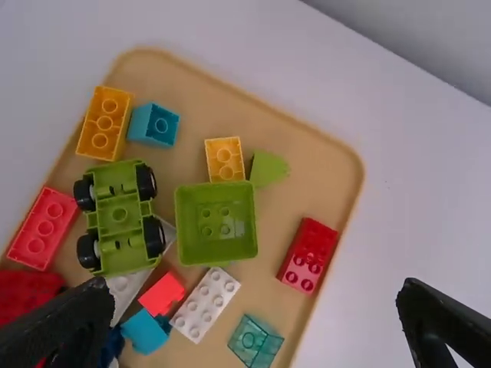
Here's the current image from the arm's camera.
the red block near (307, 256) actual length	63 millimetres
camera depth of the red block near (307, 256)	274 millimetres
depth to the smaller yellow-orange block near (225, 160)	273 millimetres
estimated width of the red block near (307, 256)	41 millimetres
